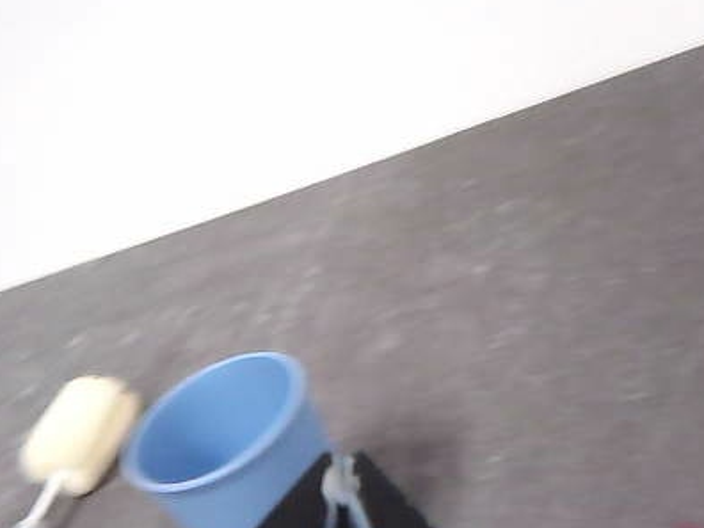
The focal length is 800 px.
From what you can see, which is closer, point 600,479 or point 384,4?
point 600,479

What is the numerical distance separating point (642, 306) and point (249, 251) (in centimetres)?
40.2

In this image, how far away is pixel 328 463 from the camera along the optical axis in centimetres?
12.3

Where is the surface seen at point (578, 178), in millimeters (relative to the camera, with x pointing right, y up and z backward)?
(168, 63, -604)

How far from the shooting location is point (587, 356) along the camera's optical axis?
0.431m

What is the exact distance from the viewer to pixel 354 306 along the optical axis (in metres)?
0.585

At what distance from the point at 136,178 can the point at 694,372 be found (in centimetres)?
63.7

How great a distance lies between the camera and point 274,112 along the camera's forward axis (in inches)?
31.62

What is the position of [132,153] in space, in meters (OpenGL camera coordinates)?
(-0.230, 0.115, -0.850)

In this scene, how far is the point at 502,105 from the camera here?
0.769 meters

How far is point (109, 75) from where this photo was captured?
0.805 metres

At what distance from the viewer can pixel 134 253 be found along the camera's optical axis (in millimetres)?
887

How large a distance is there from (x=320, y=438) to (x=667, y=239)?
0.890ft

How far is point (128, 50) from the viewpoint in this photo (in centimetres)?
78.9

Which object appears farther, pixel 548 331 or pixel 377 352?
pixel 377 352

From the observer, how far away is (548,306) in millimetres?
484

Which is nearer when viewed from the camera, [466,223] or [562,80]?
[466,223]

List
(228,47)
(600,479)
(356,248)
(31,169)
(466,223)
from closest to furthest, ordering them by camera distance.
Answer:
(600,479) < (466,223) < (356,248) < (228,47) < (31,169)

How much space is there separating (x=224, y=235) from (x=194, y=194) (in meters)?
0.075

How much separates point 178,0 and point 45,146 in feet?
0.743

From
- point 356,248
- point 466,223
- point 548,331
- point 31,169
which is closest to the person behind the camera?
point 548,331

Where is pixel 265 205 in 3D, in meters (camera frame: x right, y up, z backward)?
(-0.091, 0.061, -0.846)

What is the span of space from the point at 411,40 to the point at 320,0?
0.291 ft
